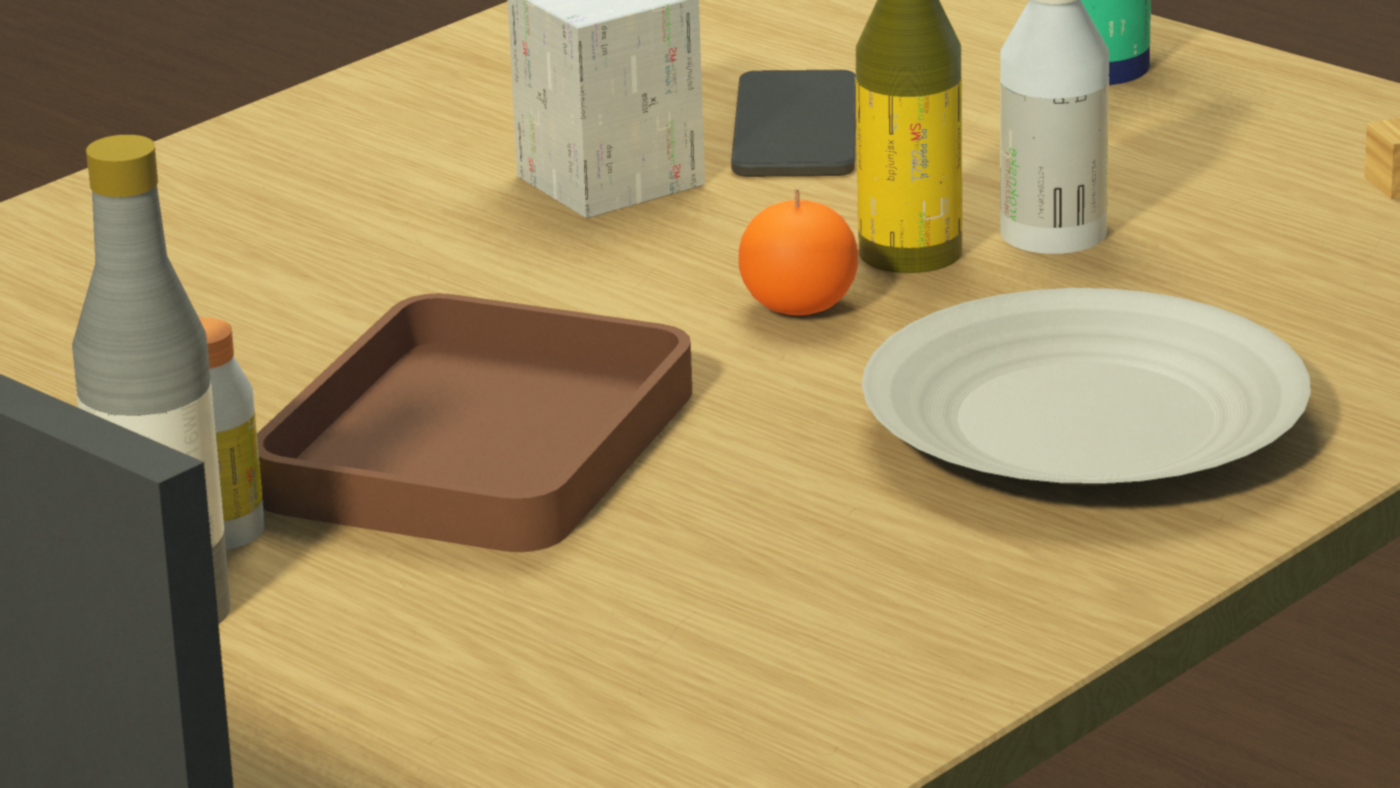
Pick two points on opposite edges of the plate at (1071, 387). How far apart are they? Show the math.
Actual size ≈ 21.9 cm
Edges: (862, 387), (1309, 387)
Size in the image = 1309 - 862 = 447 px
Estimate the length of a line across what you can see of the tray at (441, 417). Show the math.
Actual size ≈ 17.4 cm
Edges: (296, 397), (647, 446)
Size in the image = √((647 - 296)² + (446 - 397)²) = 354 px
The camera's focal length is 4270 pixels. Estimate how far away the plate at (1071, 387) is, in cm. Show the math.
Distance = focal length × actual size / size in the image = 4270 × 21.9 / 447 = 209.2 cm
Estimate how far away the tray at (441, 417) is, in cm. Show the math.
Distance = focal length × actual size / size in the image = 4270 × 17.4 / 354 = 209.9 cm
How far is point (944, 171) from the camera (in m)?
2.26
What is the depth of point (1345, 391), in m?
2.14
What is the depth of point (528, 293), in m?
2.27
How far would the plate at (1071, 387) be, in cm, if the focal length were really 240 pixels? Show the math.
Distance = focal length × actual size / size in the image = 240 × 21.9 / 447 = 11.8 cm
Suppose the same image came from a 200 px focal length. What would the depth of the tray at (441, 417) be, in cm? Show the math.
Distance = focal length × actual size / size in the image = 200 × 17.4 / 354 = 9.8 cm
